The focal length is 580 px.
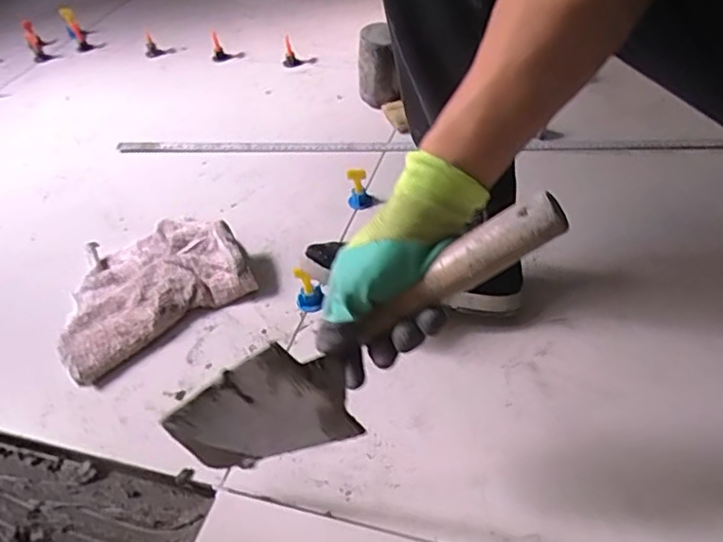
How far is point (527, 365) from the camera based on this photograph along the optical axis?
0.584m

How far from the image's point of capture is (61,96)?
1078mm

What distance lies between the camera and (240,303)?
68.8 cm

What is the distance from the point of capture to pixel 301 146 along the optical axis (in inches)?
35.95

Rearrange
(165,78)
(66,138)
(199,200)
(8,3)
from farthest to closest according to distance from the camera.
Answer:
(8,3) → (165,78) → (66,138) → (199,200)

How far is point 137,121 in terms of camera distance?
996 millimetres

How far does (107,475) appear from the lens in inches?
22.89

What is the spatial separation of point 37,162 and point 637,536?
0.950m

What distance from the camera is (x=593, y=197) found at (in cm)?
76.4

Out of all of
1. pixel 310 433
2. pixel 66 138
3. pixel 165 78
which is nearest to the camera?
pixel 310 433

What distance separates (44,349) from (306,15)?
0.913 metres

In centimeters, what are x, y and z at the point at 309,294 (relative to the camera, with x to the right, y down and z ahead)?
(-5.8, 2.7, 66.2)

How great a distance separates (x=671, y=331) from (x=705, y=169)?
292 millimetres

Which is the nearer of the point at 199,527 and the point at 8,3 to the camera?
the point at 199,527

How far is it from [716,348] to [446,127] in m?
0.411

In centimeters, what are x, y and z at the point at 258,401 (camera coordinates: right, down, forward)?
(-7.4, 9.6, 42.8)

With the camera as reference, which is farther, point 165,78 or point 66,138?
point 165,78

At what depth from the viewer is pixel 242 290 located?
0.688m

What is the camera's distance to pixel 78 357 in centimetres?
62.1

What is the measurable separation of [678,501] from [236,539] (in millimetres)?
385

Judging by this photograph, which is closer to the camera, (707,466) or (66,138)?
(707,466)

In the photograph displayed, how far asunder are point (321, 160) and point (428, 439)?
1.600 feet

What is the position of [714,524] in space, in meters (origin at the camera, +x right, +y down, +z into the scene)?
(0.294, 0.211, 0.460)
